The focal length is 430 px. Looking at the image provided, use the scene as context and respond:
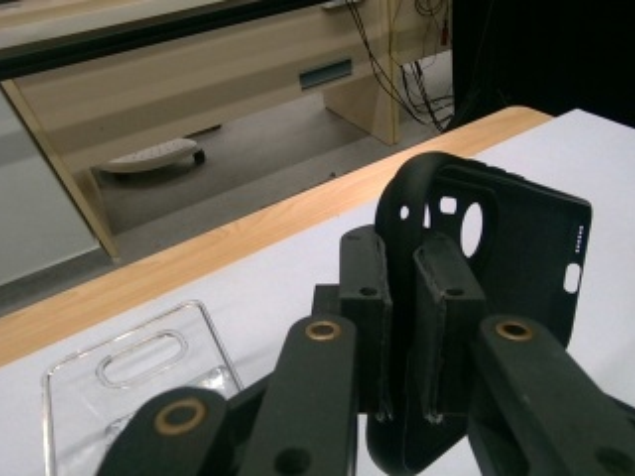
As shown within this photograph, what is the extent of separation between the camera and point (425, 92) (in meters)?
2.003

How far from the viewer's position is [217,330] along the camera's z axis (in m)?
0.379

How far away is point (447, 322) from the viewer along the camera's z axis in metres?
0.074

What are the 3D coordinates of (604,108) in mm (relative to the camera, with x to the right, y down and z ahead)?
(829, -377, 1177)

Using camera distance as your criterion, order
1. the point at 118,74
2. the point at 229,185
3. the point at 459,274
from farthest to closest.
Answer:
the point at 229,185 > the point at 118,74 > the point at 459,274

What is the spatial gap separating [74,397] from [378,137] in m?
1.722

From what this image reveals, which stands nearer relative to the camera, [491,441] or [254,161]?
[491,441]

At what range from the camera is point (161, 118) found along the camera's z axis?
1.360m

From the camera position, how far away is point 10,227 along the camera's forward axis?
4.220 ft

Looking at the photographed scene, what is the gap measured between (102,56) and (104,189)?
108.3 cm

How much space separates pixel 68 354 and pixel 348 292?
0.386 meters

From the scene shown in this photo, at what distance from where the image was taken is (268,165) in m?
1.854

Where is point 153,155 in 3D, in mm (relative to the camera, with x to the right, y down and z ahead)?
(-659, -334, 1796)

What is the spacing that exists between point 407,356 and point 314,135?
6.494ft

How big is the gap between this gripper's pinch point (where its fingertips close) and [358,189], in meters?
0.435

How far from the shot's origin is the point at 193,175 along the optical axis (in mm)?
1878

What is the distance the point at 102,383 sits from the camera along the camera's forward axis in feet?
1.155

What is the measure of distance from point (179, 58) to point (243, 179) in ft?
1.951

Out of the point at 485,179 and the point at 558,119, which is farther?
the point at 558,119

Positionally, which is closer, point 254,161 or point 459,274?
point 459,274

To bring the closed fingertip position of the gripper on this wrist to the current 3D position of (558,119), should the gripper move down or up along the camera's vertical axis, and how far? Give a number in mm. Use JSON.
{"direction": "up", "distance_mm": 170}

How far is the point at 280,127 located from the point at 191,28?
1.150m

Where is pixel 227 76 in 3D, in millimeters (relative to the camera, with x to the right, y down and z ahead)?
(-282, -509, 1376)

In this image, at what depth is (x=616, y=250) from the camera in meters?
0.373

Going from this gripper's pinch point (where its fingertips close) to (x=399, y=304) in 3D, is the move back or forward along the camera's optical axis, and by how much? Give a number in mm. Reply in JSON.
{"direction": "back", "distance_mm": 19}

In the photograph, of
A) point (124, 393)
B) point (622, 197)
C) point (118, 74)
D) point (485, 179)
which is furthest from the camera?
point (118, 74)

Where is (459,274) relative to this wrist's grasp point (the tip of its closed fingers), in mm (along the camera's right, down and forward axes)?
(9, 0, -30)
